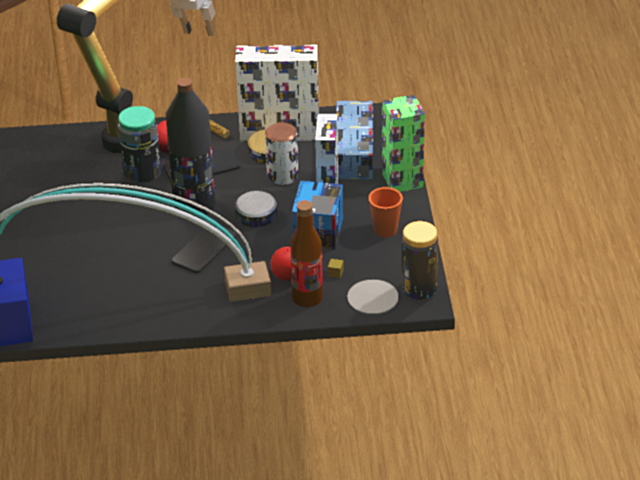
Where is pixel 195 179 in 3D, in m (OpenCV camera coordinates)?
(-0.253, -0.123, 3.688)

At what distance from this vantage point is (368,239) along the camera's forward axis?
368.6cm

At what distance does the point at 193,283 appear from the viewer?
141.37 inches

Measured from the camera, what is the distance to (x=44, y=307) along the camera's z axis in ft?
11.63

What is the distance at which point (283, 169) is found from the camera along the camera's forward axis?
12.455 feet

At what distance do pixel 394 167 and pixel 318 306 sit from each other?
0.39m

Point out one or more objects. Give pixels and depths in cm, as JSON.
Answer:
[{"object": "bottle", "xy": [306, 259], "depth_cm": 345.2}, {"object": "box", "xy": [403, 143], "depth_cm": 372.5}]

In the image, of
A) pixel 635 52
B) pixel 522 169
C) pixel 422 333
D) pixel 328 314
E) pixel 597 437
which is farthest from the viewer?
pixel 635 52

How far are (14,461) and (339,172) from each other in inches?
39.02

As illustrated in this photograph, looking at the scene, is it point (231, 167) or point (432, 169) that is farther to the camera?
point (432, 169)

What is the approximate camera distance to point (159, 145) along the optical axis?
3888mm

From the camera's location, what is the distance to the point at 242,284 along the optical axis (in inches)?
138.77

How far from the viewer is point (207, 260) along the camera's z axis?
11.914 feet

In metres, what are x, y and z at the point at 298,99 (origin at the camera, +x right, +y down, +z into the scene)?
(-0.046, -0.301, 3.878)

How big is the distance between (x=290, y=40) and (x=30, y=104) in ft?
2.60

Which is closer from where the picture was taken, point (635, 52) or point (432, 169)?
point (432, 169)

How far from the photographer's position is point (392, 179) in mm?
3777

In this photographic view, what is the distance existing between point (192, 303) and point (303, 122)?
572 millimetres
